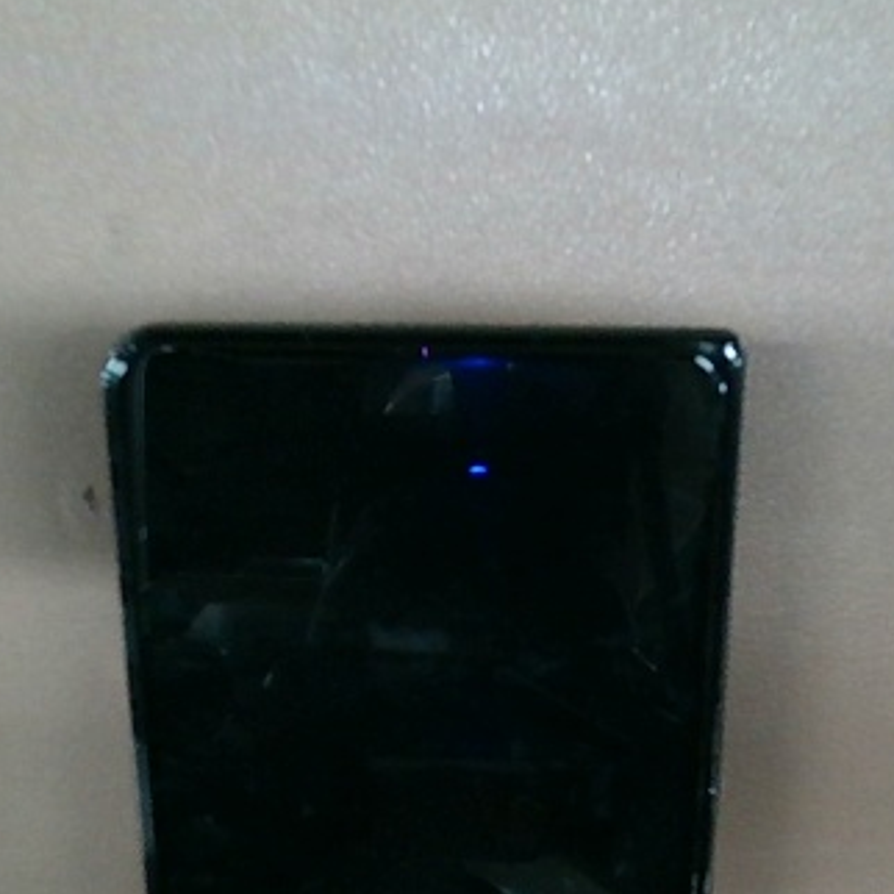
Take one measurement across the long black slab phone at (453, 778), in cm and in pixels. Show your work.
True size ≈ 6.9 cm
Endpoints: (140, 778), (717, 778)
Size in pixels = 717 − 140 = 577 px
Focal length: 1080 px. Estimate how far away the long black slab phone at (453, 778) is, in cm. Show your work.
Depth = focal length × true size ÷ size in pixels = 1080 × 6.9 ÷ 577 = 12.9 cm
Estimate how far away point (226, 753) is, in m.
0.128
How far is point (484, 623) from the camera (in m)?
0.123
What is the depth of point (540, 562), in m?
0.121
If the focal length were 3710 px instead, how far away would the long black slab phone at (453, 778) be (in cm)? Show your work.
Depth = focal length × true size ÷ size in pixels = 3710 × 6.9 ÷ 577 = 44.4 cm
